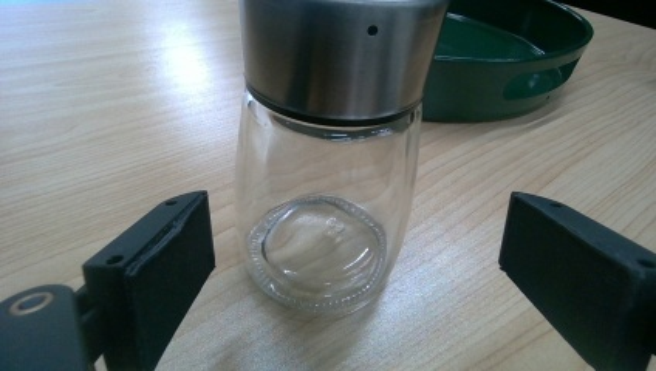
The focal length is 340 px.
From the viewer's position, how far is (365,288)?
0.439 feet

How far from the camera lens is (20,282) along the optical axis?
127 millimetres

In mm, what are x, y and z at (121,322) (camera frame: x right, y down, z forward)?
(-38, 25, 61)

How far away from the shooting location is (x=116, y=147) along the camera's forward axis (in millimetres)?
189

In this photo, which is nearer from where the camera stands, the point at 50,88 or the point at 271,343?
the point at 271,343

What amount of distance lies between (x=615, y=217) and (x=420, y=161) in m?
0.107

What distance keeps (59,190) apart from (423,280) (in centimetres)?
17.6

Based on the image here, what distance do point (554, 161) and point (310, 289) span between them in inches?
7.22

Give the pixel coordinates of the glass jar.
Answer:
(328, 186)

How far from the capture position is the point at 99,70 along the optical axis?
255mm

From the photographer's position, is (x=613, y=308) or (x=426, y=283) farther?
(x=426, y=283)

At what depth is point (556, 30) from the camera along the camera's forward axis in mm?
329

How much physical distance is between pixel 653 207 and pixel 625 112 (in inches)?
5.13

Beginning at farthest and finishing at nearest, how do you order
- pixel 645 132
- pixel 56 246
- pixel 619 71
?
pixel 619 71
pixel 645 132
pixel 56 246

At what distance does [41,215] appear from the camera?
15.0 centimetres

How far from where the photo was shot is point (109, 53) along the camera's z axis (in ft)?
0.910

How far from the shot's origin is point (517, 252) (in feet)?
0.294

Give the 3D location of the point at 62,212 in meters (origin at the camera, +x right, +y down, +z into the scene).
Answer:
(-0.121, 0.013, 0.153)
